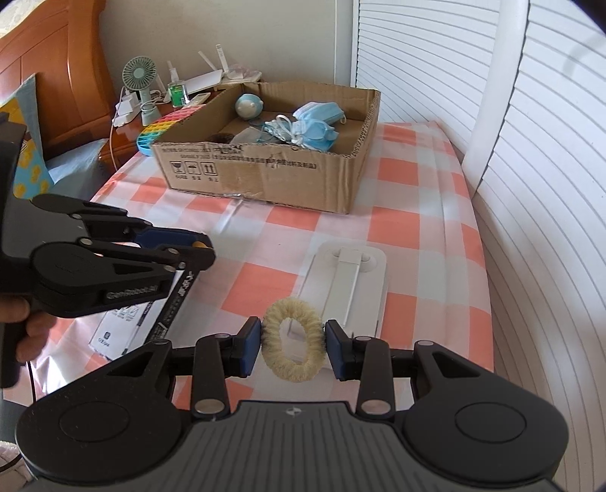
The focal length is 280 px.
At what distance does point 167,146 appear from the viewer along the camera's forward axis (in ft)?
0.968

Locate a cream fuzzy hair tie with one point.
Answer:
[292, 339]

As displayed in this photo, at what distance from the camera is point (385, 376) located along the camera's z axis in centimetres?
7.0

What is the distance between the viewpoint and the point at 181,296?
24.6 cm

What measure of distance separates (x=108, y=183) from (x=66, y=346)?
0.298 metres

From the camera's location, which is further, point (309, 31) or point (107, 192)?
point (309, 31)

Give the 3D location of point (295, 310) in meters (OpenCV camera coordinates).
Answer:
(0.001, 0.025, 0.139)

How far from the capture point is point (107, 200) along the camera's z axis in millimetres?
367

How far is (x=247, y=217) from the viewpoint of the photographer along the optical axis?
31.8 cm

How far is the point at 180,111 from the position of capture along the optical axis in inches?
20.81

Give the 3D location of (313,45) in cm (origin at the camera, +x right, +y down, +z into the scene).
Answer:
(7.2, -77.5, 80.4)

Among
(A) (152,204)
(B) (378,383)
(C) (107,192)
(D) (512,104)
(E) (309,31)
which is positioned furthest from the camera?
(E) (309,31)

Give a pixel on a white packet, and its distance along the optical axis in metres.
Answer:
(125, 326), 0.214 metres

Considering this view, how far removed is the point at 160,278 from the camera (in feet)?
0.470

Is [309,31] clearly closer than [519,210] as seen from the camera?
No

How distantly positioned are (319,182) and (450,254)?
0.156 meters

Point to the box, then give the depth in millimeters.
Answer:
(280, 170), 281 millimeters

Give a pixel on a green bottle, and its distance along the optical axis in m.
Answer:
(177, 93), 0.688 m

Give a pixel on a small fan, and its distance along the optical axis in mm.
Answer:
[140, 76], 570 mm

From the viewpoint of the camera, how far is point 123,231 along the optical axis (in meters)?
0.190

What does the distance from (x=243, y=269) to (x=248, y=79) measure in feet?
2.517

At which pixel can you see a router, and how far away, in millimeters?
(212, 76), 770 millimeters

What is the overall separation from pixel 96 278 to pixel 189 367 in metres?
0.070
